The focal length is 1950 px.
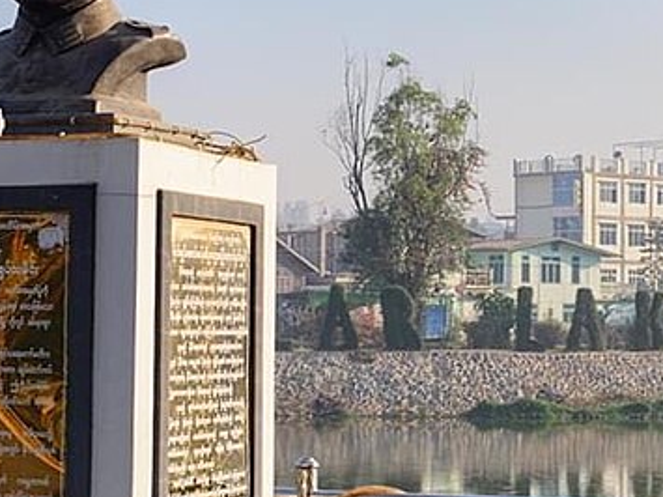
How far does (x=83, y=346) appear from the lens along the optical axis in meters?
4.87

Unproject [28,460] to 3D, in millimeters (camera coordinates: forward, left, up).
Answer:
(4930, 760, -533)

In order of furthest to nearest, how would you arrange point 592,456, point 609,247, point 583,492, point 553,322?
point 609,247
point 553,322
point 592,456
point 583,492

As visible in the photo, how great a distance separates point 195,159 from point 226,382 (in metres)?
0.62

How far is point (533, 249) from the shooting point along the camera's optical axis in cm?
5770

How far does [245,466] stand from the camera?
5.39m

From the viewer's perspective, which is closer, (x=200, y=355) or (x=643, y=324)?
(x=200, y=355)

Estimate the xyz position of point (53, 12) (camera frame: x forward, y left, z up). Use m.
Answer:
(5.43, 0.77, 0.65)

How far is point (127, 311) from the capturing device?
482 cm

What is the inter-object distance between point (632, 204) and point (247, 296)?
6378 centimetres

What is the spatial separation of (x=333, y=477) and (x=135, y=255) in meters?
23.1

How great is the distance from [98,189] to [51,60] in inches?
25.5

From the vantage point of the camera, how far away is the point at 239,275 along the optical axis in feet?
17.6

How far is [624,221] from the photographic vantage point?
224ft

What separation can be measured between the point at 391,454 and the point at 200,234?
26987 millimetres

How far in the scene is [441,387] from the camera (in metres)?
40.4

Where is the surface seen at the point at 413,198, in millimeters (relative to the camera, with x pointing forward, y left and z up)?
(44258, -1863, 1121)

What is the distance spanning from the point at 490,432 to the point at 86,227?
32.9 metres

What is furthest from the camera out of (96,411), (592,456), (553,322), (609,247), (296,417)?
(609,247)

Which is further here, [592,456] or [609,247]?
[609,247]

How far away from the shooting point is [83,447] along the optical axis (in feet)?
15.9

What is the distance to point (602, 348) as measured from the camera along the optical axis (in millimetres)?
44662

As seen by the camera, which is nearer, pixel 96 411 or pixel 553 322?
pixel 96 411
